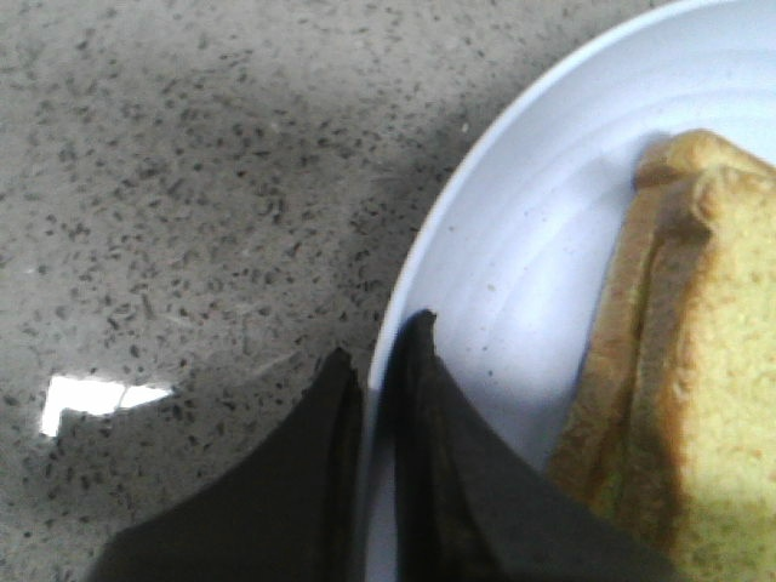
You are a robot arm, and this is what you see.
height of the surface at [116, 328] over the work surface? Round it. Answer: ~0 centimetres
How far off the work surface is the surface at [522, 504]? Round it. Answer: ~7 centimetres
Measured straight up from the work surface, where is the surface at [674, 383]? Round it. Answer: ~2 centimetres
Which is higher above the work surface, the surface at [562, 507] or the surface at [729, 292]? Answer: The surface at [562, 507]
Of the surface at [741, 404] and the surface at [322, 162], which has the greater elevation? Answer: The surface at [741, 404]
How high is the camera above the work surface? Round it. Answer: ~14 centimetres
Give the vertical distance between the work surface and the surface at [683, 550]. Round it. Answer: ~2 centimetres
